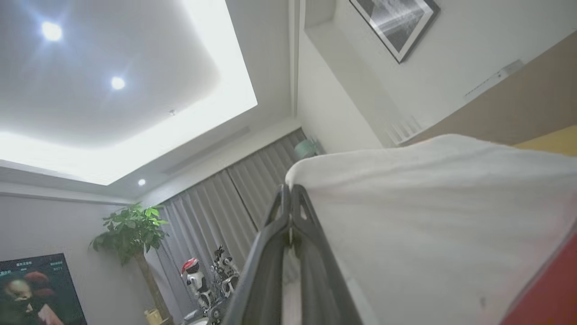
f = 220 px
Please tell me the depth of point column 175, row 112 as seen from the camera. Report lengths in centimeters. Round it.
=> 242
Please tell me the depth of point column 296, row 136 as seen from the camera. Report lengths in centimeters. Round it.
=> 381
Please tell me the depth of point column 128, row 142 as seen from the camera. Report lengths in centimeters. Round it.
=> 247
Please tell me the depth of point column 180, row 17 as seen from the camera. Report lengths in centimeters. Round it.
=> 156
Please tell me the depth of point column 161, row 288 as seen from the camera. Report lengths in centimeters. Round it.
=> 301
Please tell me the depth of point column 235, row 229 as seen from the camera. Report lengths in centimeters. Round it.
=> 346
